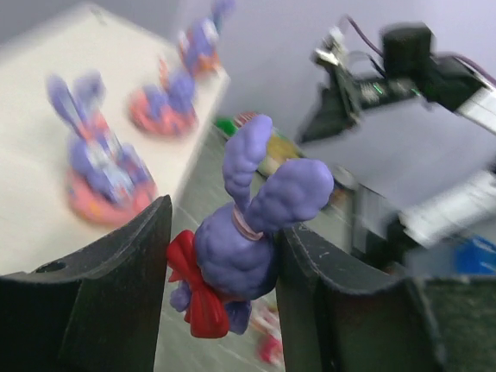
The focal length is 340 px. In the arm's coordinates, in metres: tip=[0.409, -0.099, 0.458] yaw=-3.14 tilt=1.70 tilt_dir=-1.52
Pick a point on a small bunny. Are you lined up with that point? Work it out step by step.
Small bunny: pixel (225, 267)
Going straight down, the gripper lands at: (223, 207)
Offset right in the picture ≈ 0.002 m
Offset up in the picture ≈ -0.029 m
Picture right, in the arm's axes = (cos(yaw), sin(yaw)) = (cos(-3.14), sin(-3.14)) = (-1.000, -0.002)
Picture up, in the arm's axes = (-sin(yaw), cos(yaw)) = (0.002, -1.000)
Move = offset right × picture right + offset up × picture up = 0.002 × (-1.000, -0.002) + (-0.029) × (0.002, -1.000) = (-0.002, 0.029) m
Target = tip + move = (0.409, -0.099) + (-0.002, 0.029) = (0.407, -0.070) m
Distance to move = √((-0.002)² + 0.029²) = 0.029 m
Lined up (within 0.02 m)? 0.029 ≥ 0.02, so no
